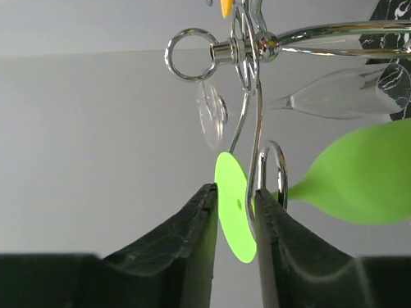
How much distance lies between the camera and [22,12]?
546mm

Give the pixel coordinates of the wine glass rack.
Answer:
(260, 47)

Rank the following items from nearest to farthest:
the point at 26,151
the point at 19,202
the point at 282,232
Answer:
the point at 282,232 < the point at 19,202 < the point at 26,151

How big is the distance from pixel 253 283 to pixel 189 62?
399 mm

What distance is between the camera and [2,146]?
1.878ft

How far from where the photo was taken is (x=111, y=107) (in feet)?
2.002

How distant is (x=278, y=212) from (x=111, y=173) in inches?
19.00

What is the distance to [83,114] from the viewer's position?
1.976 feet

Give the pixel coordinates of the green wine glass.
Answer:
(382, 171)

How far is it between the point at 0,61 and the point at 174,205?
391 millimetres

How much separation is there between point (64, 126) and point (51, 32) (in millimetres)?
154

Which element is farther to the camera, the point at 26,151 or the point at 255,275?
the point at 26,151

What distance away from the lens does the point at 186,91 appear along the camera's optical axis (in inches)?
24.81

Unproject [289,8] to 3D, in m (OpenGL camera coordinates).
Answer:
(0.148, 0.255, -0.604)

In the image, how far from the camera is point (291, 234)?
0.089m

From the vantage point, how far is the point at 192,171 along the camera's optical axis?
56.8 cm

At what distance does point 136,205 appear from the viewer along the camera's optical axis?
0.541 meters

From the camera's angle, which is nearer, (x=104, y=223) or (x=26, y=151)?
(x=104, y=223)

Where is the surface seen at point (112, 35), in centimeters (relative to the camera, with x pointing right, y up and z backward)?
(-15.6, 20.2, -61.8)
